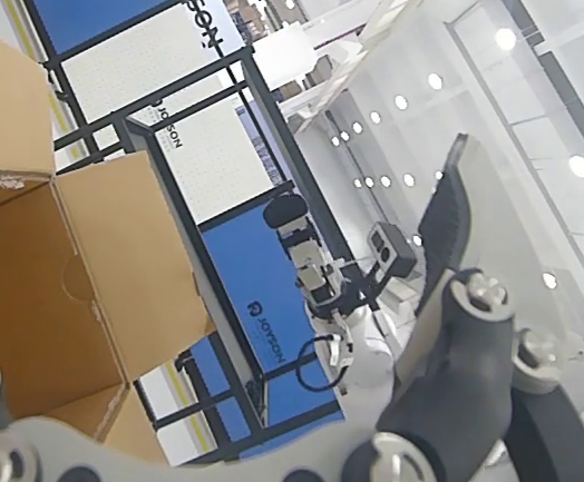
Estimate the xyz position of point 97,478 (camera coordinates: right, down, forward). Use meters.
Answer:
(-0.023, 0.028, 0.066)

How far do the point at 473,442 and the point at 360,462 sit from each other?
0.057ft

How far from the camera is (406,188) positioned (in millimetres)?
6756

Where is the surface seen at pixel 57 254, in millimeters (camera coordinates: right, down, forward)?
(-241, 18, 540)

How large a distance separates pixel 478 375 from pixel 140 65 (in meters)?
3.40

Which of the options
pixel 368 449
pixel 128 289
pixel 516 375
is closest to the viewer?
pixel 368 449

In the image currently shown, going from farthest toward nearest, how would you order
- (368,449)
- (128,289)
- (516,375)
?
1. (128,289)
2. (516,375)
3. (368,449)

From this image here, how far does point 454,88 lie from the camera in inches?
264.17

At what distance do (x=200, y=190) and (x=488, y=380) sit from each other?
126.37 inches

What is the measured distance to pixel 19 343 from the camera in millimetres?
546

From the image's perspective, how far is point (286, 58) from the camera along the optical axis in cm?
579.2

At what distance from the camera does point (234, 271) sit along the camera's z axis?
10.648ft

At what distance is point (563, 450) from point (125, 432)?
465mm

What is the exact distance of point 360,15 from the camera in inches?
234.31

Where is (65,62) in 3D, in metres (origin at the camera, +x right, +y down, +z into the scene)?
(-1.428, -1.102, 3.098)

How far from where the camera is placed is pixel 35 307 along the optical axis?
0.54 m

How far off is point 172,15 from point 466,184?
135.19 inches

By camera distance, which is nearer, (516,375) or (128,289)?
(516,375)

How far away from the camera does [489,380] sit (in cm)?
8.4

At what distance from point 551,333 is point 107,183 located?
53.9cm

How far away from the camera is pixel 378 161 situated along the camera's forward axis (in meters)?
6.74
